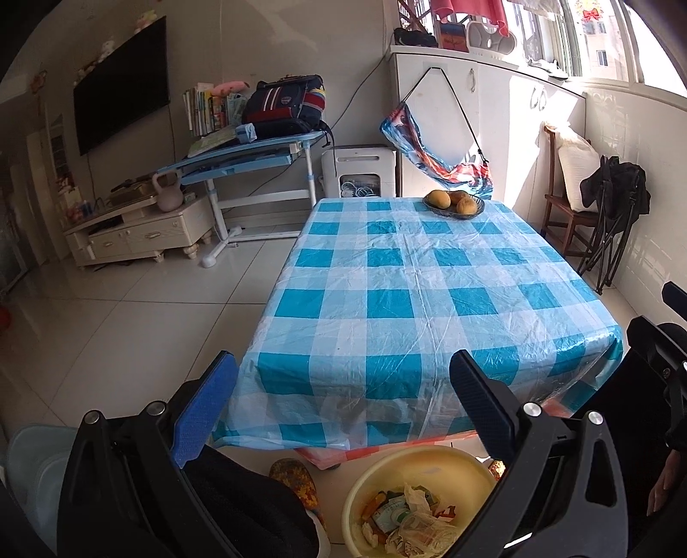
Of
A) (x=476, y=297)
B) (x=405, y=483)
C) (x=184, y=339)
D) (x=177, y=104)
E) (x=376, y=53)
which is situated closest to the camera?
(x=476, y=297)

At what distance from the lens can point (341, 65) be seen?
108.2 centimetres

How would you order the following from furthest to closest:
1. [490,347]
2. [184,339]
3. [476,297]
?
1. [184,339]
2. [476,297]
3. [490,347]

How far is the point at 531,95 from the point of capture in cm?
85.0

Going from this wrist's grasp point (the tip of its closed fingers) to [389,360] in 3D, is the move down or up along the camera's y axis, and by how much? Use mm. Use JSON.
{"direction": "down", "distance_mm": 45}

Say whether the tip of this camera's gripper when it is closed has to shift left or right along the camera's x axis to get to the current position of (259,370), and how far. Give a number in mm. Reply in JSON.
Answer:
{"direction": "left", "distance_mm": 86}

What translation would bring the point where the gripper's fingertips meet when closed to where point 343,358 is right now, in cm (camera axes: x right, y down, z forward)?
(0.2, 4.4, 12.3)

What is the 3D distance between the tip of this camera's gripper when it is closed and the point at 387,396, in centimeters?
15.3

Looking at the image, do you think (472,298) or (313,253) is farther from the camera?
(313,253)

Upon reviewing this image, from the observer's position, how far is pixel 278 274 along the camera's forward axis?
1.202 metres

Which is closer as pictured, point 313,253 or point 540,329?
point 540,329

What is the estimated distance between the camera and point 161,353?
82.5 centimetres

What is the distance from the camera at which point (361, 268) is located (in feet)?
1.283

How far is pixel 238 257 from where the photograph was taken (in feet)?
4.461

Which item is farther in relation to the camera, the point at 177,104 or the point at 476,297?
the point at 177,104

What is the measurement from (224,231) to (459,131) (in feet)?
4.598

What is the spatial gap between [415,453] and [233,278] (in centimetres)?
111.1

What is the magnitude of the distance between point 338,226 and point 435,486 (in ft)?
1.810

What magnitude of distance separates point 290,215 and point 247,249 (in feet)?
1.174

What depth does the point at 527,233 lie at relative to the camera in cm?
44.5

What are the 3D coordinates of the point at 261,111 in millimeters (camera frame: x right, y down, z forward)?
(-326, -676, 883)

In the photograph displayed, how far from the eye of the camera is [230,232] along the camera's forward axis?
159.0 centimetres

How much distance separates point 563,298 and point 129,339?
1.435 metres

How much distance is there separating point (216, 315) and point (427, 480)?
94.4 centimetres

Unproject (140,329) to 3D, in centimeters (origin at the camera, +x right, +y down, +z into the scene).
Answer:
(-92.2, 23.3, 93.7)

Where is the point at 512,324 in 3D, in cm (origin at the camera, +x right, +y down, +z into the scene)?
(20.1, 5.4, 26.2)

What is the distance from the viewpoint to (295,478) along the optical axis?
42.7cm
